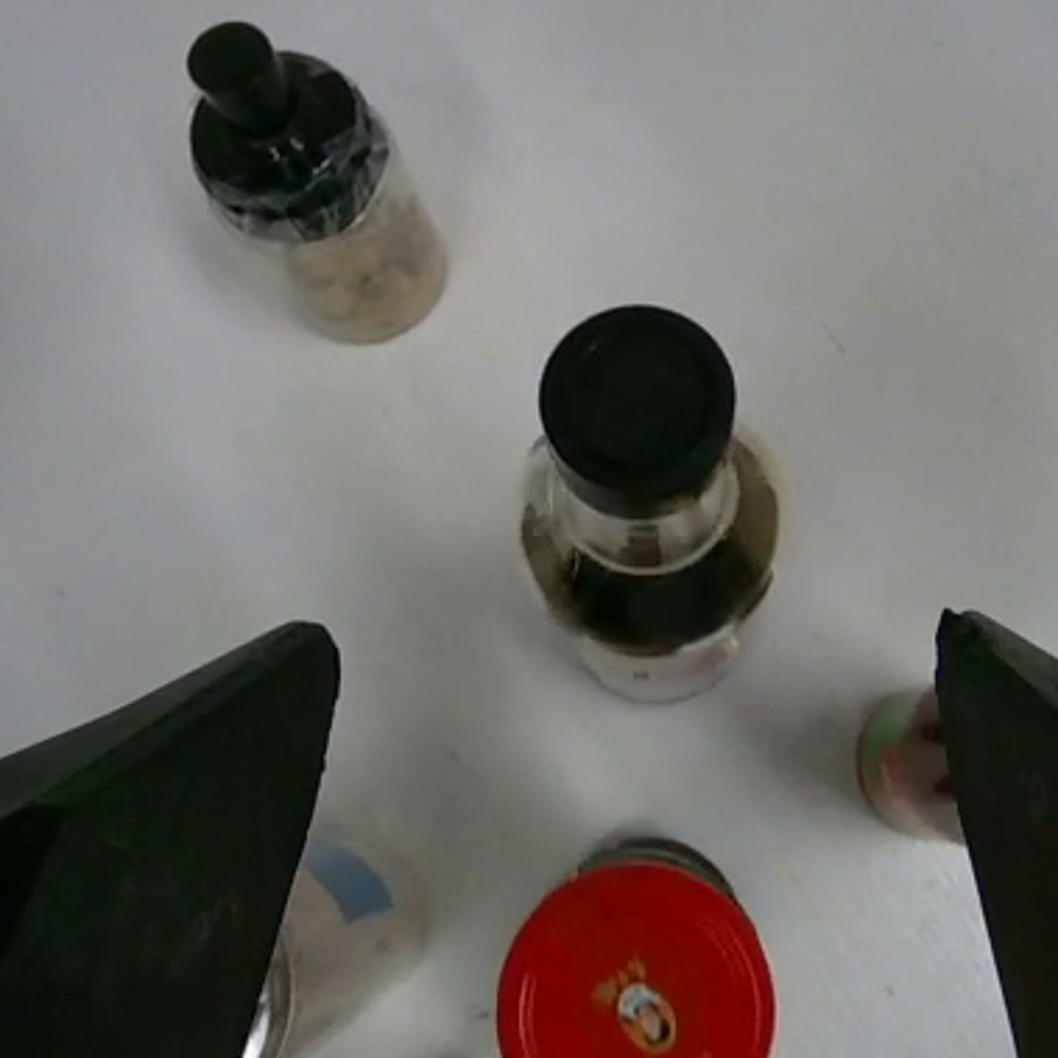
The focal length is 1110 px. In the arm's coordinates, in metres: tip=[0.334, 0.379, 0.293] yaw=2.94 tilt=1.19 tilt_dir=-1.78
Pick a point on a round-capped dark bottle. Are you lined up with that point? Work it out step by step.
Round-capped dark bottle: at (651, 503)
Where the gripper would land if lowered vertically: (646, 776)
Error right in the picture ≈ 0.003 m
Error up in the picture ≈ 0.026 m
Picture right, in the arm's axes = (cos(yaw), sin(yaw)) = (cos(2.94), sin(2.94)) = (-0.980, 0.200)
Picture up, in the arm's axes = (-sin(yaw), cos(yaw)) = (-0.200, -0.980)
Move = error right × picture right + error up × picture up = 0.003 × (-0.980, 0.200) + 0.026 × (-0.200, -0.980) = (-0.008, -0.025) m
Goal = tip + move = (0.334, 0.379) + (-0.008, -0.025) = (0.326, 0.354) m
Distance to move = √((-0.008)² + (-0.025)²) = 0.026 m
Lined up (within 0.02 m)? 0.026 ≥ 0.02, so no
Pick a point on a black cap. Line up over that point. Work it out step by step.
Black cap: at (640, 386)
Where the gripper would land if lowered vertically: (646, 776)
Error right in the picture ≈ 0.002 m
Error up in the picture ≈ 0.042 m
Picture right, in the arm's axes = (cos(yaw), sin(yaw)) = (cos(2.94), sin(2.94)) = (-0.980, 0.200)
Picture up, in the arm's axes = (-sin(yaw), cos(yaw)) = (-0.200, -0.980)
Move = error right × picture right + error up × picture up = 0.002 × (-0.980, 0.200) + 0.042 × (-0.200, -0.980) = (-0.010, -0.041) m
Goal = tip + move = (0.334, 0.379) + (-0.010, -0.041) = (0.324, 0.338) m
Distance to move = √((-0.010)² + (-0.041)²) = 0.042 m
Lined up to begin with (within 0.02 m)? 0.042 ≥ 0.02, so no
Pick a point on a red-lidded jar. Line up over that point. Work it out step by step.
Red-lidded jar: at (632, 981)
Where the gripper would land if lowered vertically: (646, 776)
Error right in the picture ≈ -0.002 m
Error up in the picture ≈ -0.056 m
Picture right, in the arm's axes = (cos(yaw), sin(yaw)) = (cos(2.94), sin(2.94)) = (-0.980, 0.200)
Picture up, in the arm's axes = (-sin(yaw), cos(yaw)) = (-0.200, -0.980)
Move = error right × picture right + error up × picture up = -0.002 × (-0.980, 0.200) + (-0.056) × (-0.200, -0.980) = (0.013, 0.054) m
Goal = tip + move = (0.334, 0.379) + (0.013, 0.054) = (0.347, 0.433) m
Distance to move = √(0.013² + 0.054²) = 0.056 m
Lined up to begin with (within 0.02 m)? 0.056 ≥ 0.02, so no
